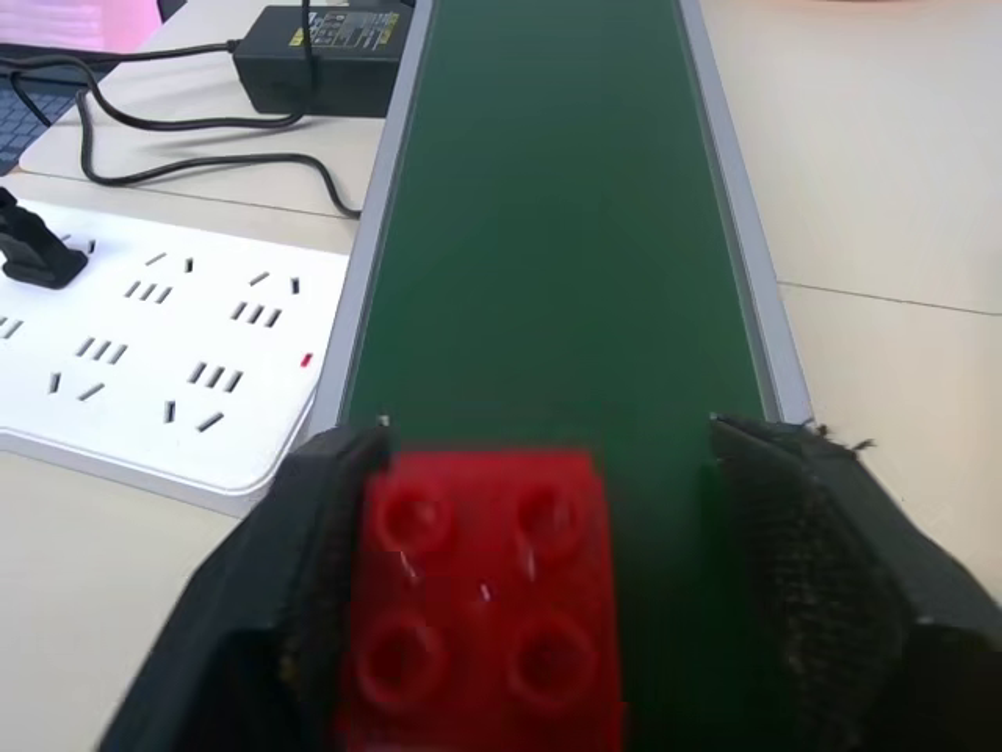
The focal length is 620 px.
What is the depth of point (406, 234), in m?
0.157
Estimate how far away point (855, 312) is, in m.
0.216
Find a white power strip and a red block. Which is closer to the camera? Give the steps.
White power strip: pixel (157, 343), depth ≈ 19.4 cm
Red block: pixel (487, 603), depth ≈ 7.9 cm
Comparison: 7.9 < 19.4
Closer: red block
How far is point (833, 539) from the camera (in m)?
0.067
